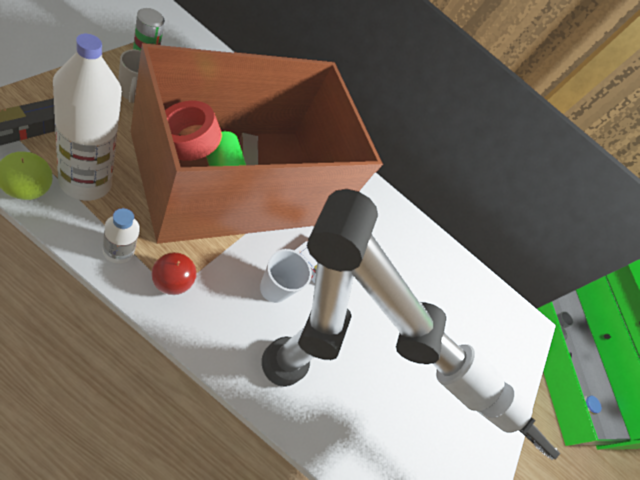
Measured point to point, the bottle at pixel [120, 236] and the point at [430, 58] are 78.1 centimeters apart.
The direct distance between the point at [260, 117] and the cup at pixel [285, 274] works out to 36.5 centimeters.
Taking depth into account, the point at [307, 11] and the point at [110, 3] are 46.6 centimeters apart.
From the lens, the cup at pixel [285, 274] is about 91.0 centimeters away.
A straight line from the point at [254, 465] to the point at [391, 59] would be 125.1 centimeters long.
Of the two, the point at [375, 82] and the bottle at pixel [120, 236], the one nearest the camera is the bottle at pixel [120, 236].
Looking at the point at [254, 465] and the point at [260, 117], what sits nearer the lens is the point at [260, 117].
The estimated depth of the point at [110, 3] from the camera is 110.2 centimeters.
